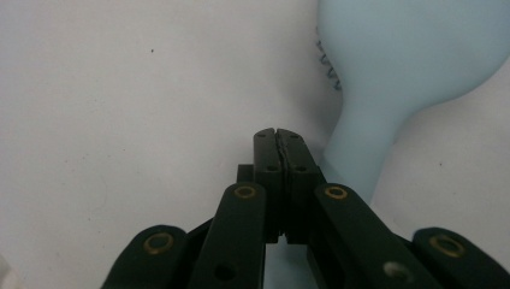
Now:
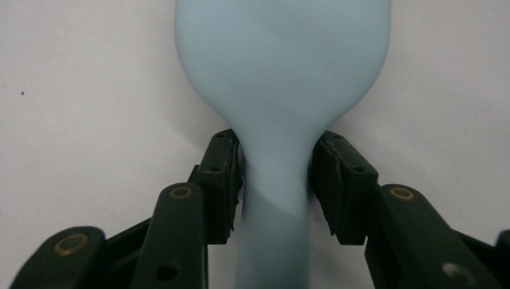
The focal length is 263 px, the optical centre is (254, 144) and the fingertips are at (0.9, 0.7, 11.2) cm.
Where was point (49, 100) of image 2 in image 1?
[174, 59]
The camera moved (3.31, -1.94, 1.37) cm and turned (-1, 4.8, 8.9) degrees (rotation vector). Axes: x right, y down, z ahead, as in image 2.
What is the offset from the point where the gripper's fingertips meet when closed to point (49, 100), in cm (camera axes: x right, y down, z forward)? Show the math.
In image 1: (174, 59)
Lens distortion: small
With the camera's turn undone = (174, 59) rotated by (1, -4.8, -8.9) degrees = (136, 67)
Parallax in x = 136 - 49 = 87 px
Pixels from centre = 136 - 254 = -118 px
Depth = (focal length * move right - pixels from centre * move ahead) / parallax = (263 * 3.31 - (-118) * 1.37) / 87 = (870.53 - (-161.66)) / 87 = 1032.19 / 87 = 11.9 cm
Right of the camera = (x - centre x) * depth / focal length = (49 - 254) * 11.9 / 263 = -9.3 cm
Down from the camera = (y - centre y) * depth / focal length = (100 - 144) * 11.9 / 263 = -2.0 cm
Offset = (right, down, depth) - fingertips = (-9.3, -2.0, 11.9) - (0.9, 0.7, 11.2) = (-10.2, -2.7, 0.7) cm
Would the fingertips close on that exact spot? no
